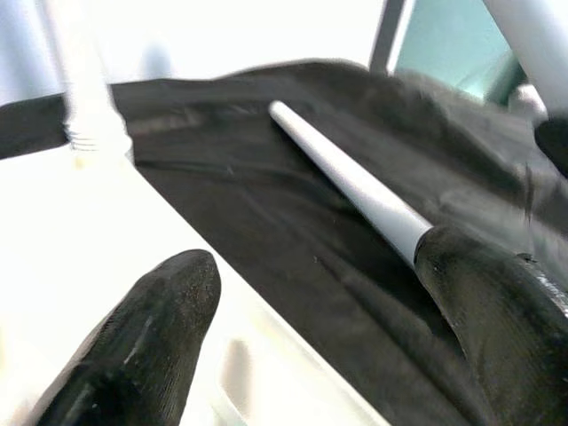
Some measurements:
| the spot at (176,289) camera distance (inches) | 3.0 |
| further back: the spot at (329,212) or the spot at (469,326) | spot at (329,212) |
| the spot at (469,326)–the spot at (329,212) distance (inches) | 10.8 |
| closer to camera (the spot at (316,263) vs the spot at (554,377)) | spot at (554,377) |
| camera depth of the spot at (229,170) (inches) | 15.3 |
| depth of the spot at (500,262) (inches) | 2.9 |
